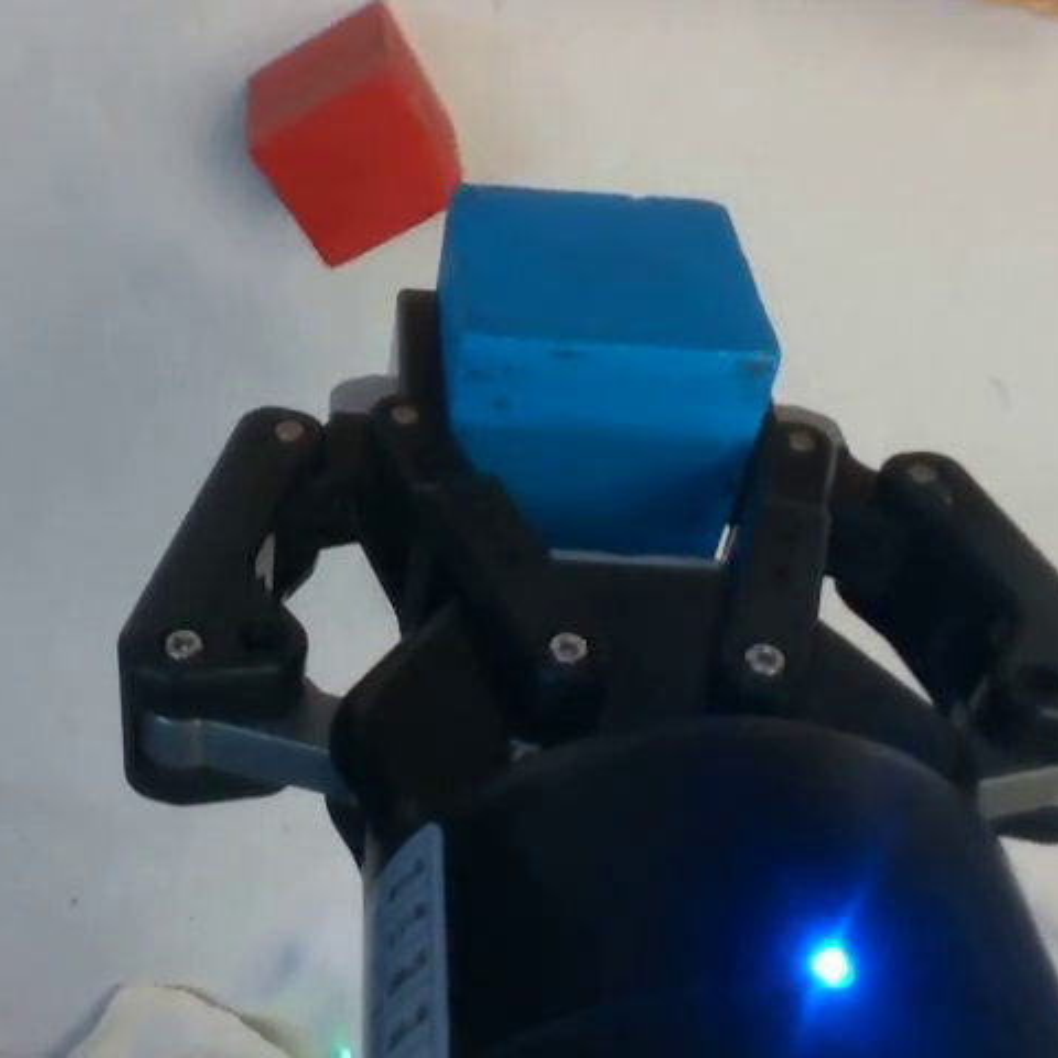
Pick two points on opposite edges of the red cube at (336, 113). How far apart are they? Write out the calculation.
True size ≈ 6.6 cm
Endpoints: (299, 45), (402, 230)
Size in the image = √((402 − 299)² + (230 − 45)²) = 212 px
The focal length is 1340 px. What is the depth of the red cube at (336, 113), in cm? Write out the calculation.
Distance from the camera = focal length × true size ÷ size in the image = 1340 × 6.6 ÷ 212 = 41.7 cm
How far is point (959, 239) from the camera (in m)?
0.483
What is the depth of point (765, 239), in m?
0.479
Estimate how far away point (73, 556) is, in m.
0.566
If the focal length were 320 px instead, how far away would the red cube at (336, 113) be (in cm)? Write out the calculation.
Distance from the camera = focal length × true size ÷ size in the image = 320 × 6.6 ÷ 212 = 10.0 cm
